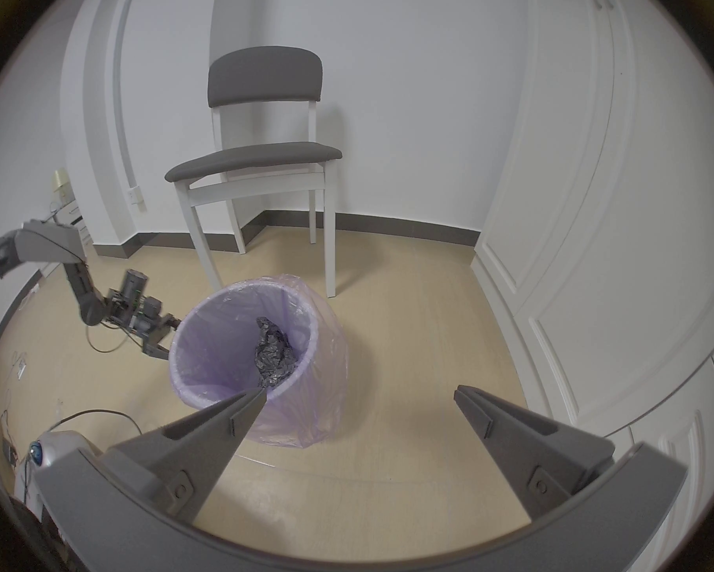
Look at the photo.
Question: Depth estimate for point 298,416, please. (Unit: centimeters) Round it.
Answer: 23

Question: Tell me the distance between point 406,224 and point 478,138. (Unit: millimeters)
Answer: 526

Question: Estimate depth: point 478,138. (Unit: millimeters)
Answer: 681

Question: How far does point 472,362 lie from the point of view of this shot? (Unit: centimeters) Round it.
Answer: 50

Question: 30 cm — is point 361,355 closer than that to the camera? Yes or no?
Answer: no

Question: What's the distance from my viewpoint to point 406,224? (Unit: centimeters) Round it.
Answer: 99

